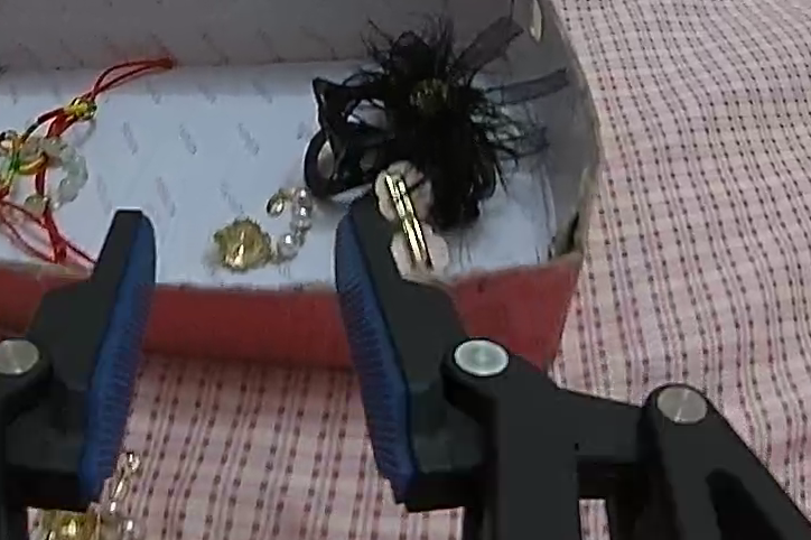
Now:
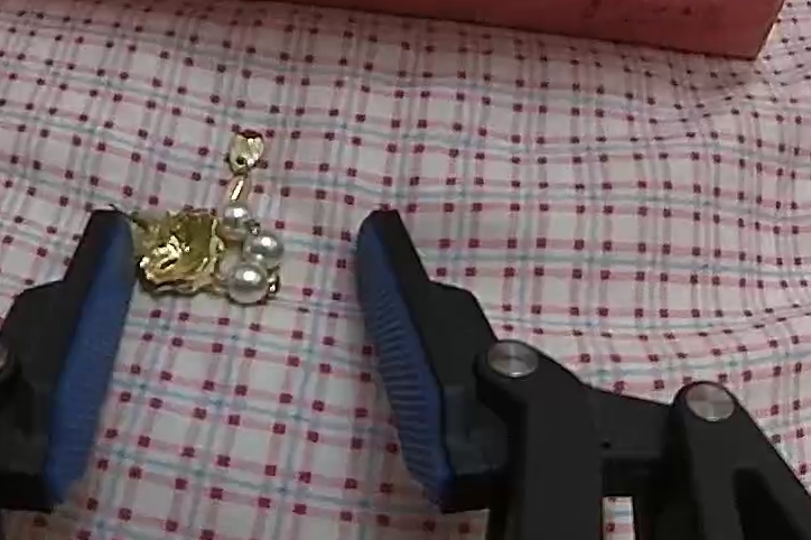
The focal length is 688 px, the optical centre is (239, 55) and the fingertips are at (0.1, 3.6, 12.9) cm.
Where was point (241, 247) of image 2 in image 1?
[114, 528]
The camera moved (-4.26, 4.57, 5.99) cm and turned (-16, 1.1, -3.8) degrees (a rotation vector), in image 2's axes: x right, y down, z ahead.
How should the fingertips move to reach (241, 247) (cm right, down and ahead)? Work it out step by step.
Match in image 1: (114, 528)
Lens distortion: too large to triangulate
Depth by eye ≈ 11.8 cm
Right of the camera = (x - centre x) × depth / focal length = (241 - 239) × 11.8 / 688 = 0.0 cm
Down from the camera = (y - centre y) × depth / focal length = (247 - 55) × 11.8 / 688 = 3.3 cm
From the fingertips = (right, down, depth) - fingertips = (0.0, 3.3, 11.8) - (0.1, 3.6, 12.9) = (-0.1, -0.3, -1.1) cm
Would closing now pinch that exact spot? yes
